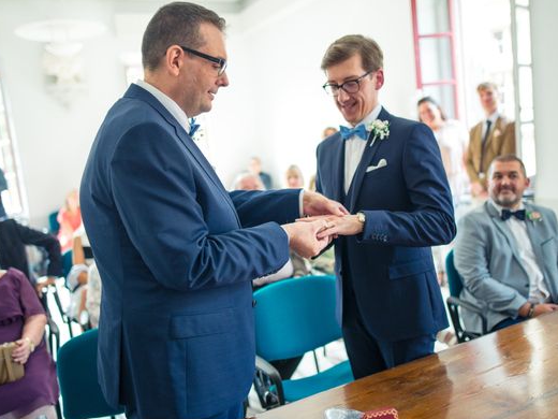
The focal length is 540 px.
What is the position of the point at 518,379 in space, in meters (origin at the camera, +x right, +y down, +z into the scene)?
(0.65, 0.46, 1.45)

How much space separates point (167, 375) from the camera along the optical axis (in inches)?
50.5

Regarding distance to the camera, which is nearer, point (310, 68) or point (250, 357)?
point (250, 357)

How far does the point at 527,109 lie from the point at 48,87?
705 cm

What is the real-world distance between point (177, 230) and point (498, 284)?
208 centimetres

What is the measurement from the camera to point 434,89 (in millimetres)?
6046

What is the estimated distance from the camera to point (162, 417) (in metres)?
1.30

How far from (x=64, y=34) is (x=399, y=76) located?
367 centimetres

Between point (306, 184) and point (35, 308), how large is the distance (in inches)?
236

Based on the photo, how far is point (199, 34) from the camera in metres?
1.41

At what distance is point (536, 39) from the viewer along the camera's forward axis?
4292 millimetres

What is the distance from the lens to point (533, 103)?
14.6ft

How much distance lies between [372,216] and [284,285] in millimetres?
1087

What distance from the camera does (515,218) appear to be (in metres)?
2.97

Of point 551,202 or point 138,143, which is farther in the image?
point 551,202

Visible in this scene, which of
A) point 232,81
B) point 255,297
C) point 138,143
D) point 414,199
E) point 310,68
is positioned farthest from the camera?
point 232,81

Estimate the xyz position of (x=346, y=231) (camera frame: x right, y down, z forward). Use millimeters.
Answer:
(211, 69, 1700)

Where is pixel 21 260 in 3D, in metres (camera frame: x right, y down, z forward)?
(-2.00, 0.40, 4.24)

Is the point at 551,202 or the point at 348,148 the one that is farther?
the point at 551,202

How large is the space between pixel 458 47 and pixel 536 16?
6.05ft

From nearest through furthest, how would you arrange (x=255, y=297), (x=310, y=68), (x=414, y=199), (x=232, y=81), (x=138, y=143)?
(x=138, y=143)
(x=414, y=199)
(x=255, y=297)
(x=310, y=68)
(x=232, y=81)

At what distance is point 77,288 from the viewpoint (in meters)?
4.05

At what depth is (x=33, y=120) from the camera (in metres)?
8.51
